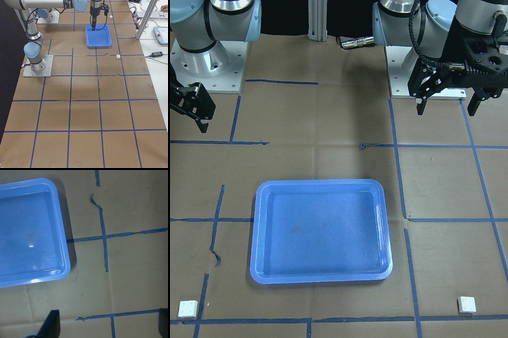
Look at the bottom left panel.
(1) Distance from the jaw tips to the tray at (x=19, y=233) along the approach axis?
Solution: It's 30.4 cm.
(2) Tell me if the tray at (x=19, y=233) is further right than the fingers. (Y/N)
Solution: N
